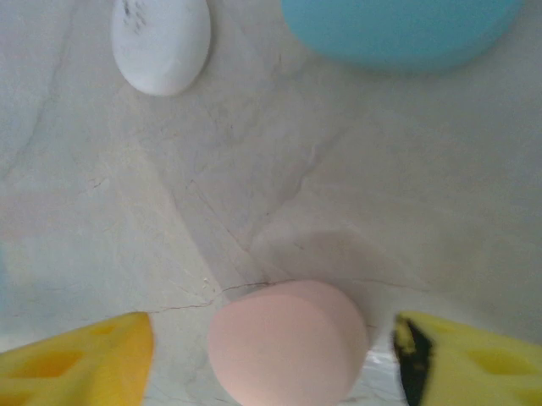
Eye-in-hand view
Comparing point [50, 112] and point [406, 247], the more distant object is point [50, 112].
Taking point [389, 364] as the reference, the table at [254, 169] is farther away by 2 cm.
The distance between the lens and point [233, 288] is 15 cm.
The real-world distance between the table at [254, 169] and point [233, 288] is approximately 6 cm.
distance from point [50, 112] to the white earbud at [161, 42] is roughly 14 cm
From where the picture was taken, the white earbud at [161, 42] is about 13 cm away.
